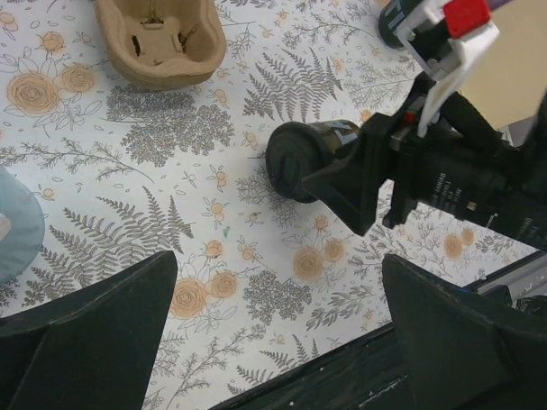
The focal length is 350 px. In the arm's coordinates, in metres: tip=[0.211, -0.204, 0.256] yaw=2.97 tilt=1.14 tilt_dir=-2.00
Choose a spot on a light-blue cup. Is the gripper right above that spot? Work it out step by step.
Light-blue cup: at (22, 216)
Spot straight below the gripper: (168, 277)
Error right in the picture: about -0.120 m
Error up in the picture: about 0.040 m
Picture right, in the arm's axes = (cos(yaw), sin(yaw)) = (cos(2.97), sin(2.97)) = (-0.985, 0.171)
Picture up, in the arm's axes = (-sin(yaw), cos(yaw)) = (-0.171, -0.985)
Move = error right * picture right + error up * picture up = -0.120 * (-0.985, 0.171) + 0.040 * (-0.171, -0.985) = (0.111, -0.060) m
Target = tip + move = (0.211, -0.204) + (0.111, -0.060) = (0.322, -0.264) m
Length of the move = sqrt(0.111^2 + (-0.060)^2) = 0.126 m
Lined up (within 0.02 m)? 0.126 >= 0.02, so no
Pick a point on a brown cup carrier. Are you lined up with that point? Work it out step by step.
Brown cup carrier: at (167, 44)
Spot straight below the gripper: (168, 277)
Error right in the picture: about -0.024 m
Error up in the picture: about 0.233 m
Picture right, in the arm's axes = (cos(yaw), sin(yaw)) = (cos(2.97), sin(2.97)) = (-0.985, 0.171)
Picture up, in the arm's axes = (-sin(yaw), cos(yaw)) = (-0.171, -0.985)
Move = error right * picture right + error up * picture up = -0.024 * (-0.985, 0.171) + 0.233 * (-0.171, -0.985) = (-0.016, -0.234) m
Target = tip + move = (0.211, -0.204) + (-0.016, -0.234) = (0.195, -0.438) m
Length of the move = sqrt((-0.016)^2 + (-0.234)^2) = 0.235 m
Lined up (within 0.02 m)? 0.235 >= 0.02, so no
